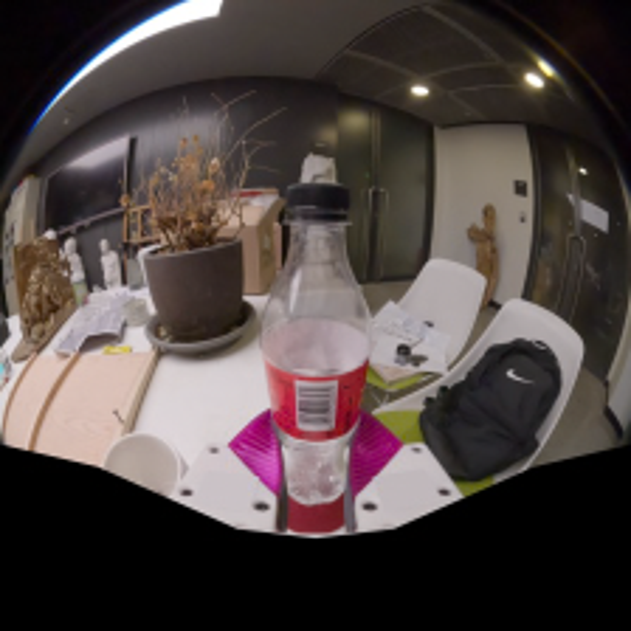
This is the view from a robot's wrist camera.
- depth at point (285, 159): 88 inches
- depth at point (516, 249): 86 inches
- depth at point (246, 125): 75 inches
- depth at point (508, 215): 85 inches
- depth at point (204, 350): 17 inches
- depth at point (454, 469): 17 inches
